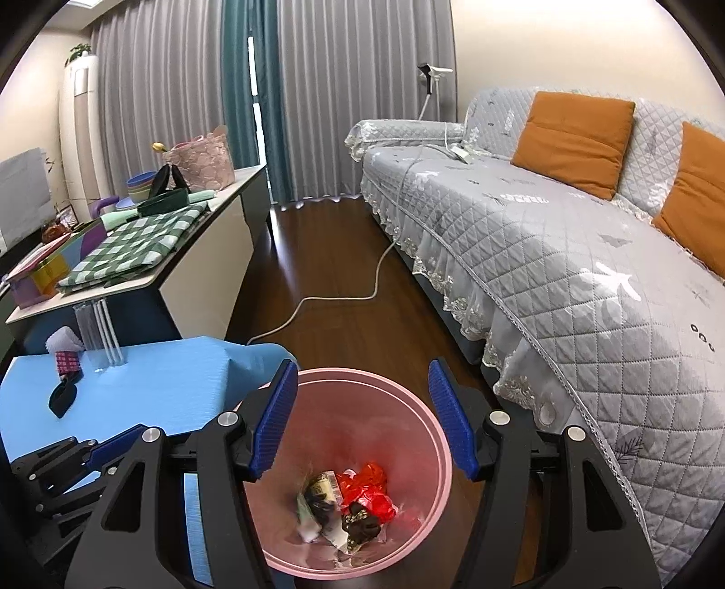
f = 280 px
Less than 80 centimeters from the camera: is that where pixel (x=306, y=211) is?
[A] No [B] Yes

[A] No

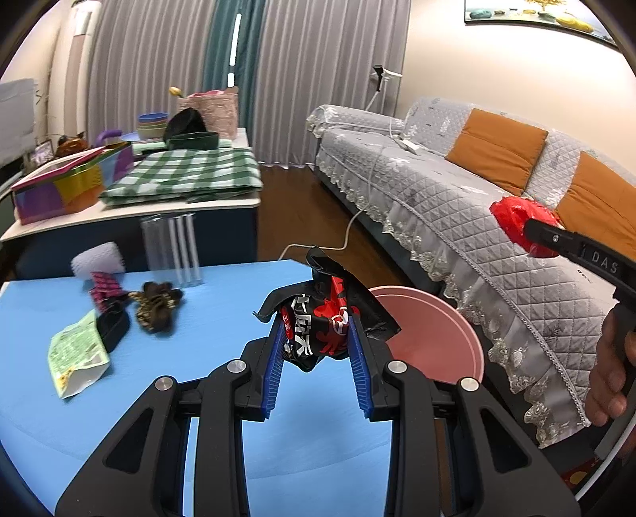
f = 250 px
Less than 60 centimeters from the camera: is that where pixel (x=113, y=230) is?
[A] Yes [B] No

[A] Yes

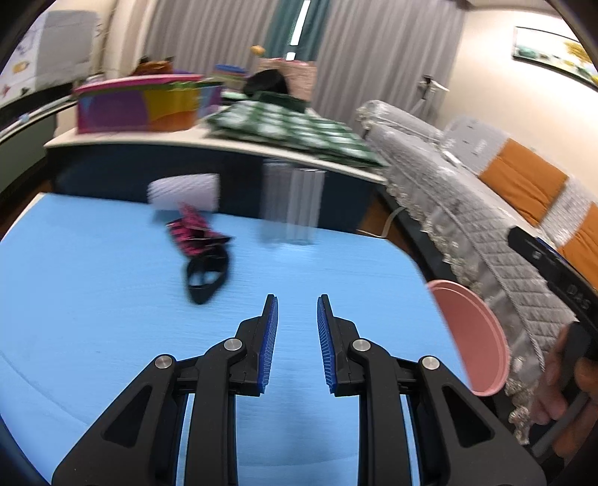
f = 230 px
Less than 200 centimeters from the camera: is that where pixel (x=389, y=163) is?
[A] Yes [B] No

[A] Yes

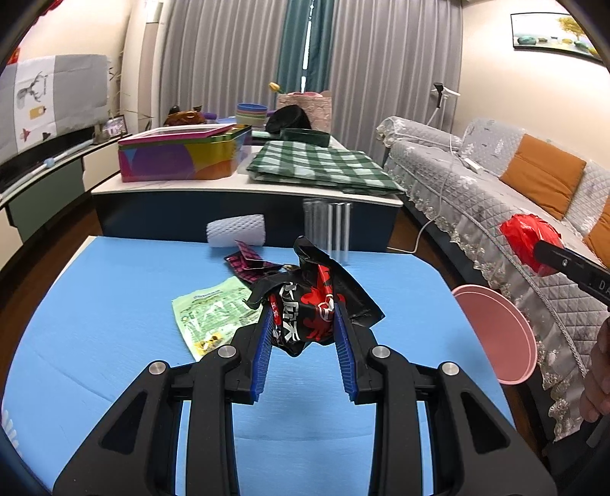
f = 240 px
Less than 50 centimeters from the camera: is that where pixel (x=434, y=165) is?
[A] No [B] Yes

[A] No

